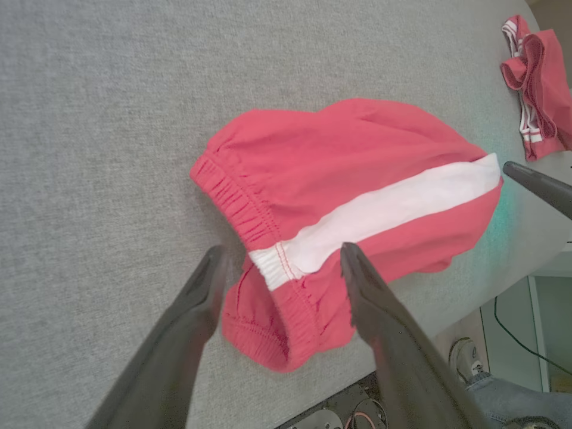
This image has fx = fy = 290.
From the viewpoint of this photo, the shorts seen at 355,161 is 159 millimetres away.
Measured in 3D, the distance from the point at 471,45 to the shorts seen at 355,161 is 307 millimetres.
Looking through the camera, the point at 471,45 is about 341 millimetres away.
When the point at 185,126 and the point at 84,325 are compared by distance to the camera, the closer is the point at 84,325.
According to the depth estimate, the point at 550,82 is 399 millimetres from the camera.
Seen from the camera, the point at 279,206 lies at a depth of 135 millimetres.
